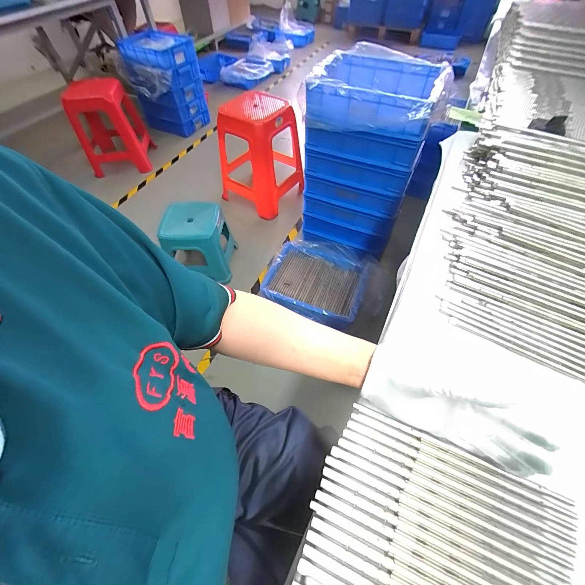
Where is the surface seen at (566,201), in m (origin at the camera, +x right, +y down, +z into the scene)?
(0.426, -0.142, 0.438)

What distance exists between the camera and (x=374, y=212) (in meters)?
1.120

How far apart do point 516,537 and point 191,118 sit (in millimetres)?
2654

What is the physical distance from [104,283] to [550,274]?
525 mm

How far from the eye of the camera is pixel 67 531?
0.123 m

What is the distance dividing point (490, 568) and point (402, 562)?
0.074 m

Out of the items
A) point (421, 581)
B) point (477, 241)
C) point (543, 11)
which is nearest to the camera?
point (421, 581)

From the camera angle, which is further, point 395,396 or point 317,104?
point 317,104

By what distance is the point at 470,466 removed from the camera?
0.275 meters

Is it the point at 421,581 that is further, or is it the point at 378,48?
the point at 378,48

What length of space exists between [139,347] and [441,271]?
402 mm

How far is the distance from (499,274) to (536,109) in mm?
584

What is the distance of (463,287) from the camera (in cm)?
39.7

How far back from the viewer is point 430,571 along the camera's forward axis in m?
0.233

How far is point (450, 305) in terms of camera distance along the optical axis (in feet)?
1.264

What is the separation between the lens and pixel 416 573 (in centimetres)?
23.2

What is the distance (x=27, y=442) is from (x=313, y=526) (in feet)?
0.762

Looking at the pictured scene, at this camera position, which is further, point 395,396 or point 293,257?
point 293,257

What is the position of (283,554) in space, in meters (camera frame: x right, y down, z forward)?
(-0.011, 0.323, 0.347)

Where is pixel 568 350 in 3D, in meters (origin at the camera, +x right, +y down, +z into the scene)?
(0.336, 0.071, 0.343)

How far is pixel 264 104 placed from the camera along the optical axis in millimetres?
1403

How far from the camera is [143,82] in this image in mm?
1983

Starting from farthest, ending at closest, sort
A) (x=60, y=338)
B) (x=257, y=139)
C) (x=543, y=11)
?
1. (x=257, y=139)
2. (x=543, y=11)
3. (x=60, y=338)
